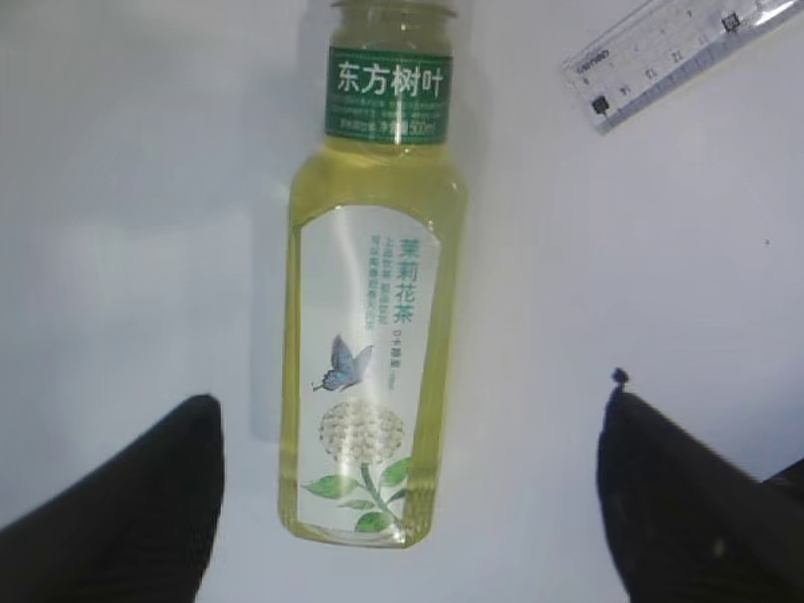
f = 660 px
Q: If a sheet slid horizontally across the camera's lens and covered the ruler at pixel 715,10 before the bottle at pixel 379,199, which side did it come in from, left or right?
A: Right
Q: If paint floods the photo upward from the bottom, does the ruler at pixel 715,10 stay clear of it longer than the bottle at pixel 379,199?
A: Yes
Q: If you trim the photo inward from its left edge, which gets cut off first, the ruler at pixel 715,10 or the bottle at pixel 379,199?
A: The bottle
